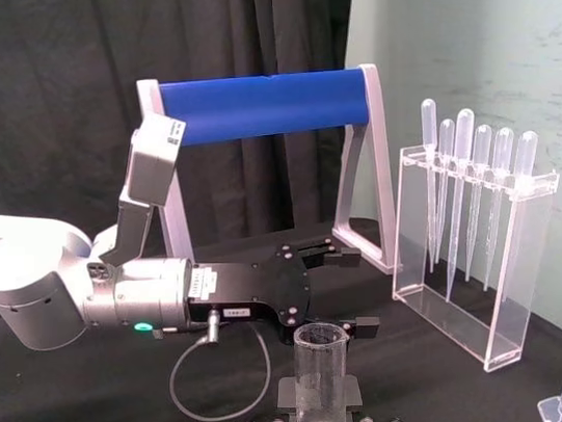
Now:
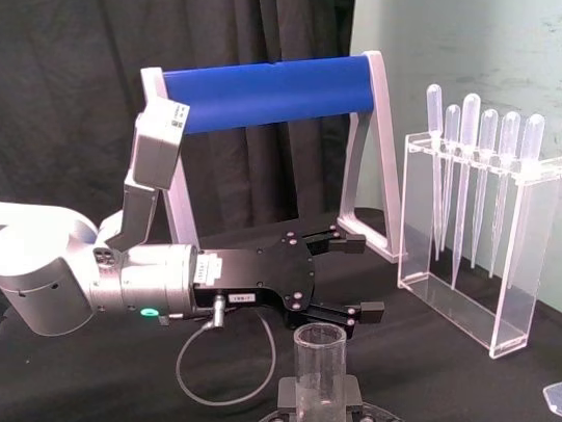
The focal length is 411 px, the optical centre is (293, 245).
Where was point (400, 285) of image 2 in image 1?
[395, 297]
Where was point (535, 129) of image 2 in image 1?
[528, 145]
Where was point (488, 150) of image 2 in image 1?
[482, 164]
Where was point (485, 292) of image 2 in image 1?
[479, 304]
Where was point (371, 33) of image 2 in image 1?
[365, 44]
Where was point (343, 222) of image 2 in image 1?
[338, 233]
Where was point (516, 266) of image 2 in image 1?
[511, 279]
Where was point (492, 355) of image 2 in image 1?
[487, 369]
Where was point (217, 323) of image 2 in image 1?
[212, 339]
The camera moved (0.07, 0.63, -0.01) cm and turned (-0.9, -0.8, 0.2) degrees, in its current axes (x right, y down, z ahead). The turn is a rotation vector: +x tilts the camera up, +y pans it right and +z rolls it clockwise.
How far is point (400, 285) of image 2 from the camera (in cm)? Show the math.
In image 1: (395, 297)
Lens distortion: small
Without the rotation = (395, 297) rotated by (0.9, 0.8, -0.2) degrees = (401, 290)
Disparity in y = 290 - 285 = 5 px, too small to triangulate
Depth by eye ~ 52.3 cm
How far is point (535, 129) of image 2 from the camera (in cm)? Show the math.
In image 1: (528, 145)
Lens distortion: small
Without the rotation = (528, 145) rotated by (0.9, 0.8, -0.2) degrees = (536, 136)
Disparity in y = 136 - 129 = 7 px, too small to triangulate
Depth by eye ~ 32.4 cm
